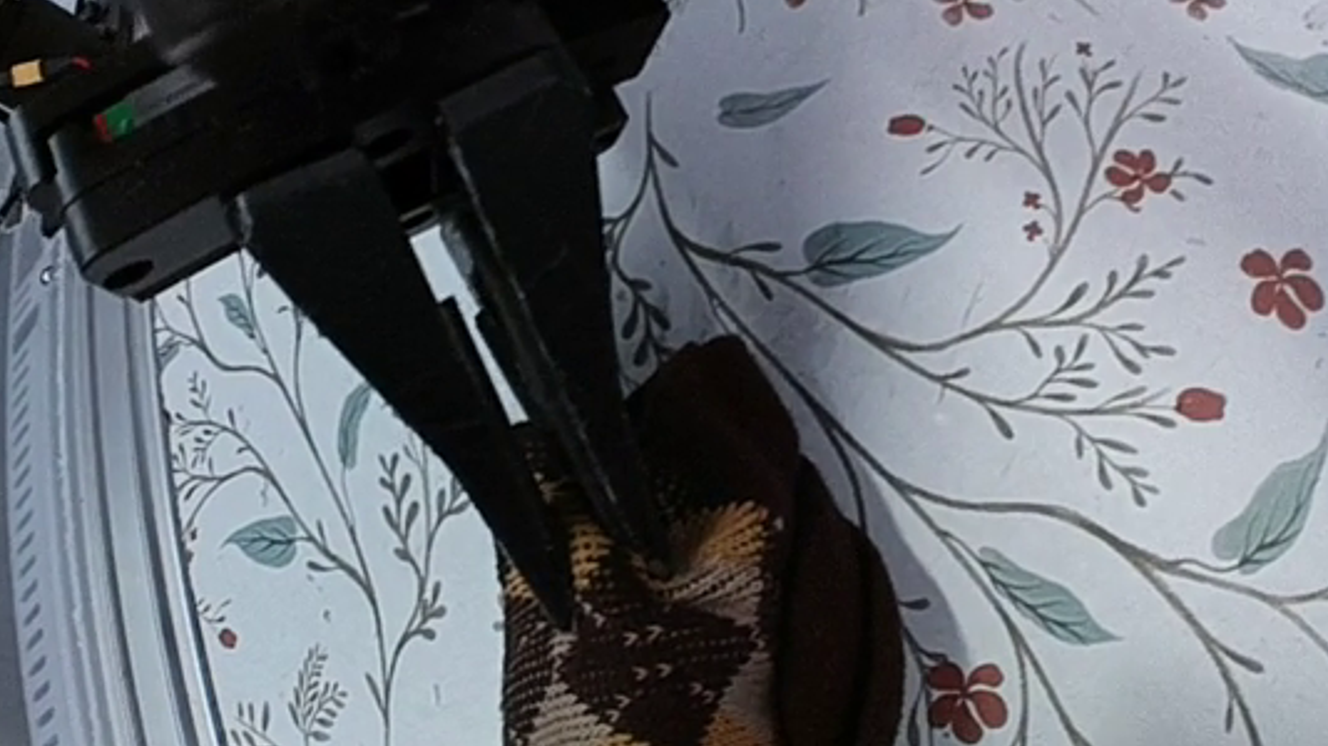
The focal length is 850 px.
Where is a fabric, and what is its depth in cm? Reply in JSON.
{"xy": [702, 734], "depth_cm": 11.2}
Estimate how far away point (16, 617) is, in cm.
29.3
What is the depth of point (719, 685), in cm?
11.6
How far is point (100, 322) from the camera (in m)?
0.314
